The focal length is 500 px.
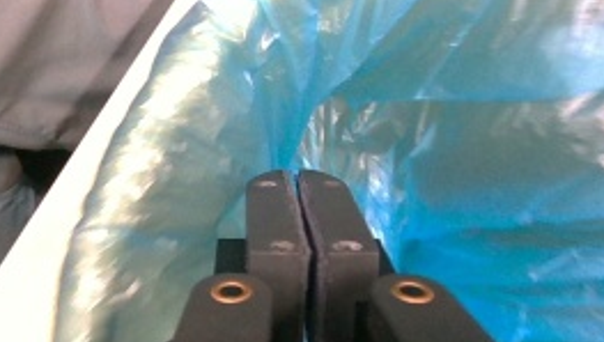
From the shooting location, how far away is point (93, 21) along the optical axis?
1.189 ft

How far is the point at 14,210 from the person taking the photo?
1.248 ft

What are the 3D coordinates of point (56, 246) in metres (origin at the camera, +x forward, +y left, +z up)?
(0.252, 0.130, -0.040)

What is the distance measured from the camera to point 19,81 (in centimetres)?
35.5

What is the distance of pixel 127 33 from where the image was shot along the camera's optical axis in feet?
1.230

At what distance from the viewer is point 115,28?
370 mm

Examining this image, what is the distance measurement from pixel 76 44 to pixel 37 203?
0.462 ft

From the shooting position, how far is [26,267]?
246 mm

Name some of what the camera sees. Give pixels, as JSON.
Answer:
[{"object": "crinkled blue bag", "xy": [550, 138]}]

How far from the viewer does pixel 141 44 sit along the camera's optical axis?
0.382 m

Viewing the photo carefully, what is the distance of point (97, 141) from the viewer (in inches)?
10.37

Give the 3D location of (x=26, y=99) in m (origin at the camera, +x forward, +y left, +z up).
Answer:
(0.365, 0.212, 0.055)
